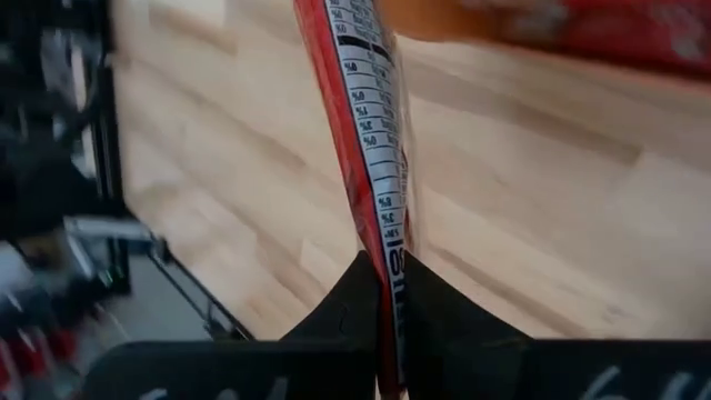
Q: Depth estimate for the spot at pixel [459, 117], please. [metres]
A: About 0.278 m.
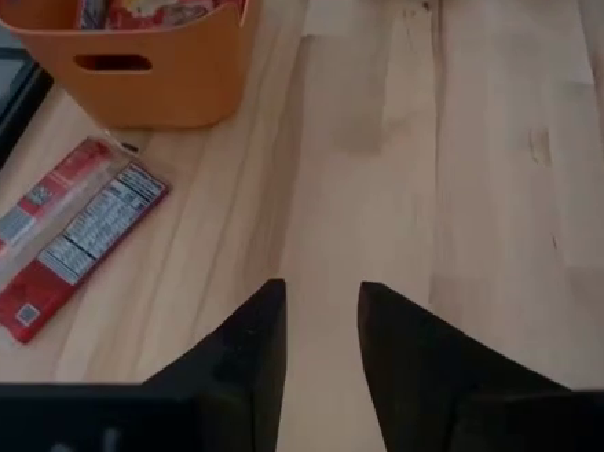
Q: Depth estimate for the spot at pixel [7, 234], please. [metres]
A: About 0.343 m.
